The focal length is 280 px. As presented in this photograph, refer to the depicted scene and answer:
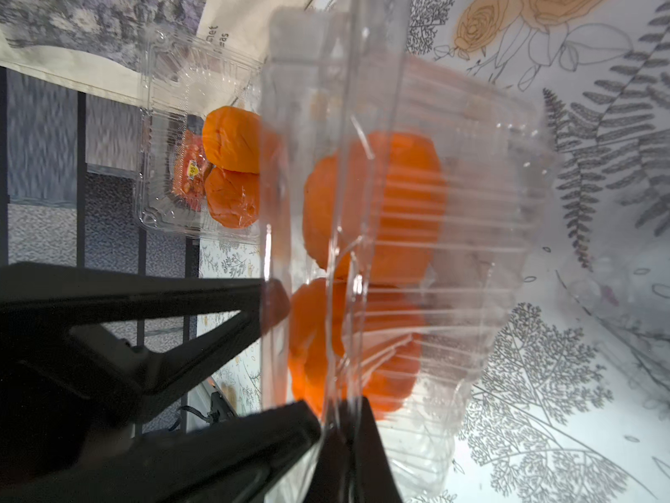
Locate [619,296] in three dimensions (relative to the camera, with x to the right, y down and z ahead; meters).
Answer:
(0.112, 0.017, 0.106)

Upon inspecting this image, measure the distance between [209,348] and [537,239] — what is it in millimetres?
150

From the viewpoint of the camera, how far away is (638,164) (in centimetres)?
10.2

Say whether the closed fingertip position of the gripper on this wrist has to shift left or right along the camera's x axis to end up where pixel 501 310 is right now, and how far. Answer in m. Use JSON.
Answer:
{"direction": "right", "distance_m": 0.080}

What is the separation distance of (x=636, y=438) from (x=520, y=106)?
13.8cm

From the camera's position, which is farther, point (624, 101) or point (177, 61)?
point (177, 61)

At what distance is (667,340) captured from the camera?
0.314ft

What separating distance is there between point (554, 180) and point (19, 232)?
0.712 meters

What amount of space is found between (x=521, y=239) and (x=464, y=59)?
100mm

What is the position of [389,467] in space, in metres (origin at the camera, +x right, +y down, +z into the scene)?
(0.013, 0.047, 0.065)

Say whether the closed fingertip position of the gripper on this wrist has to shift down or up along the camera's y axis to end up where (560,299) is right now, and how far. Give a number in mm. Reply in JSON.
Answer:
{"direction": "up", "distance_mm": 32}

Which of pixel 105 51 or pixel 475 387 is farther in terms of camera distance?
pixel 105 51

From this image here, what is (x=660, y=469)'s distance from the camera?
0.096 meters

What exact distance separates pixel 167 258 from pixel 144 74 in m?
0.338

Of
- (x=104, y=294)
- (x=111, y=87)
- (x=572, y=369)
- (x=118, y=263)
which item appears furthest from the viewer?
(x=118, y=263)

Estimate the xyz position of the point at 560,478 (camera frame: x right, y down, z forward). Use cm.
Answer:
(10.0, 9.4, 11.9)

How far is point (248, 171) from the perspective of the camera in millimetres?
294

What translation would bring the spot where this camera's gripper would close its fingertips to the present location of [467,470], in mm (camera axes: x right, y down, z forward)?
(69, 62, 58)

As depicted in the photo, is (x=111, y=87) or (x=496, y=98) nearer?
(x=496, y=98)

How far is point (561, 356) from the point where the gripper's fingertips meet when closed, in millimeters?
99

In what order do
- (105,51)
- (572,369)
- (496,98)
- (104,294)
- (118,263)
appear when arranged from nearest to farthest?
(104,294) → (572,369) → (496,98) → (105,51) → (118,263)

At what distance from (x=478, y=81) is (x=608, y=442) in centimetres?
16.6

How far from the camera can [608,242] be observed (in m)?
0.109

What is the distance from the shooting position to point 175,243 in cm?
62.8

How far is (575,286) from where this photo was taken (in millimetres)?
116

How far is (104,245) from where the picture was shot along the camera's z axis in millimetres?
552

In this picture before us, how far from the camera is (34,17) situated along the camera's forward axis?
0.301m
